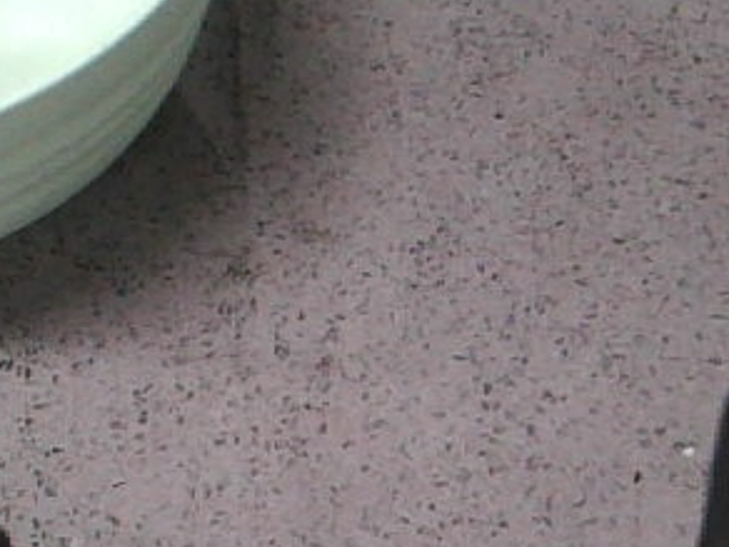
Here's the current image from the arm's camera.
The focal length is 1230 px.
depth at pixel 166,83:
29.4 cm
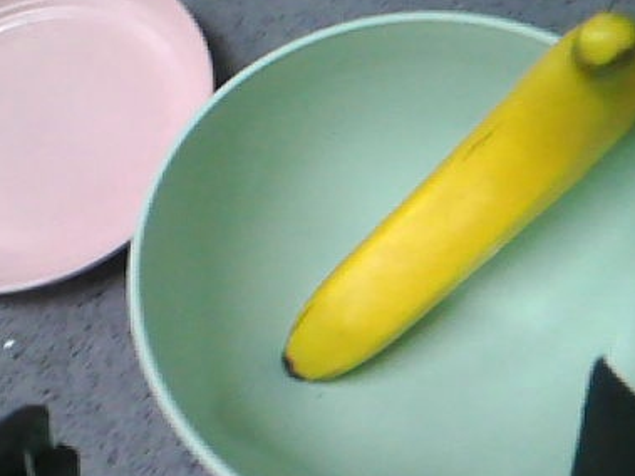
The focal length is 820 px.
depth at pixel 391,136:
35.3 cm
